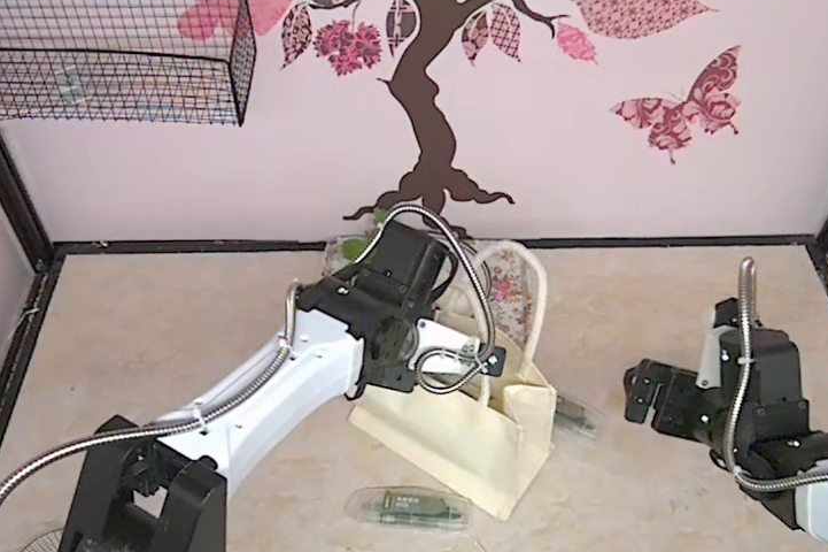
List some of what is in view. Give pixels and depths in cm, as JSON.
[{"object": "black wire basket", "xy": [84, 16], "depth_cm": 95.1}]
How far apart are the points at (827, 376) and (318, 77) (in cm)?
77.1
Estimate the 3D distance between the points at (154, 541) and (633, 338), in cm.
78.8
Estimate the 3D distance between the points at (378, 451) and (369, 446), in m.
0.013
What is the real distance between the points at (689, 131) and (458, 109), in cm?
32.7
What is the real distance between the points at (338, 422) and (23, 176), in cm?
57.2
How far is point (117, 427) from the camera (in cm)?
52.7
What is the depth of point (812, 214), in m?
1.257
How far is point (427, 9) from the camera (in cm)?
100.6
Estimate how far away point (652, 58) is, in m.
1.061
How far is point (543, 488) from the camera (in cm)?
97.7
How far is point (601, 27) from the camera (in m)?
1.029
